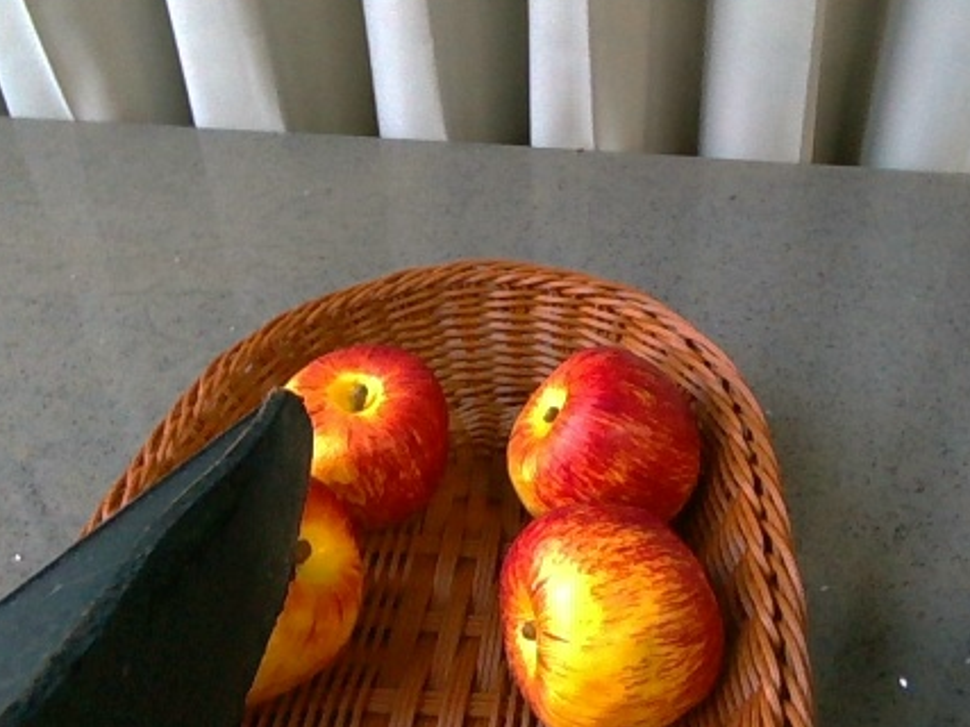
Along the gripper's own axes, the apple at column 612, row 612 is offset from the fingertips by 0.1 cm to the left, 15.9 cm down and 9.6 cm forward.
In the gripper's forward direction, the gap from the tips to the wicker basket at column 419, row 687 measures 11.5 cm.
The vertical component of the wicker basket's offset from the gripper axis, in the wrist image, is 22.4 cm down.
I need to move sideways to line up with the wicker basket, and the move is 6.7 cm to the left.
